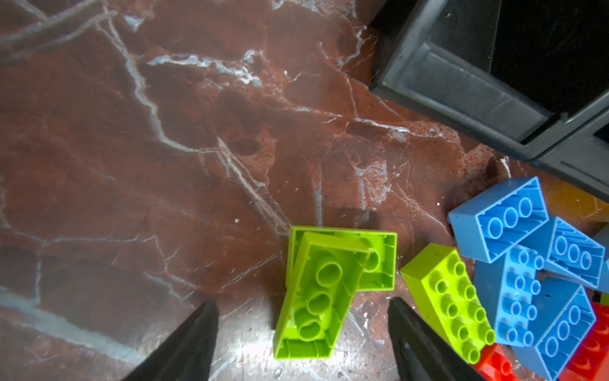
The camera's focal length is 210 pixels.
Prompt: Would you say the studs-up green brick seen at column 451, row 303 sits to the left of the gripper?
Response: No

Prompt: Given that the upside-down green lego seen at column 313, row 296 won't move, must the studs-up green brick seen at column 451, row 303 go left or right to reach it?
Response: Left

